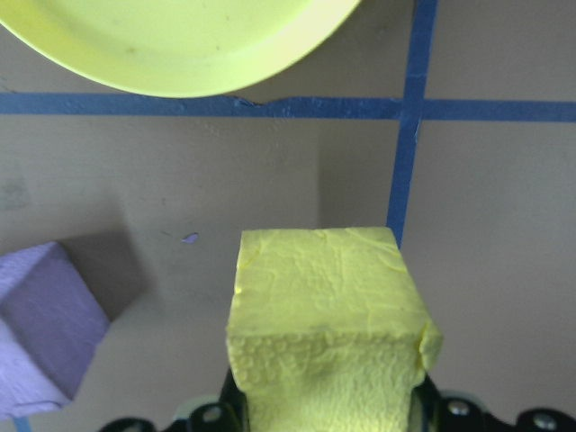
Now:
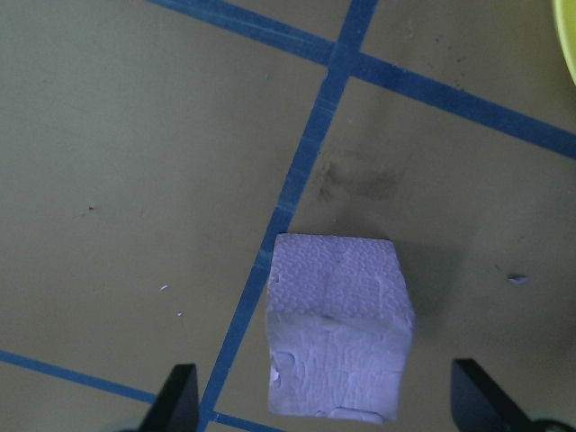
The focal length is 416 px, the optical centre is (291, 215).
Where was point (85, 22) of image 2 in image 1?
out of view
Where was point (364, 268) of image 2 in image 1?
[5, 274]
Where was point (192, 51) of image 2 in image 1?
out of view
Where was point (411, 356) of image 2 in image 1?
[158, 338]
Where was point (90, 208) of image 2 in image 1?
out of view
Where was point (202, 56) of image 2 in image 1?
out of view
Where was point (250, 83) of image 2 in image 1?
out of view
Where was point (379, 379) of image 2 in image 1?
[17, 371]
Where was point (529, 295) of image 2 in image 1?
[213, 248]
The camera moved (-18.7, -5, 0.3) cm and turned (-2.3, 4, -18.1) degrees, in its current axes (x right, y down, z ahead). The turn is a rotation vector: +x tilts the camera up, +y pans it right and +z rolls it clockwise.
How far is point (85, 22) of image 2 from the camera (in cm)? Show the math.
In image 1: out of view, so can't triangulate
Depth by eye ≈ 17.0 cm
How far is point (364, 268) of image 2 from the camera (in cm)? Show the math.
In image 1: (5, 274)
Lens distortion: small
With the camera's turn undone = (5, 274) rotated by (2.3, -4, 18.1) degrees = (-41, 159)
Shift in x = -41 - 364 = -405 px
Pixels from centre = -41 - 291 = -332 px
Depth = (focal length × move right - pixels from centre × move ahead) / shift = (416 × (-18.7) - (-332) × 0.3) / (-405) = (-7779.2 - (-99.6)) / (-405) = -7679.6 / (-405) = 19.0 cm
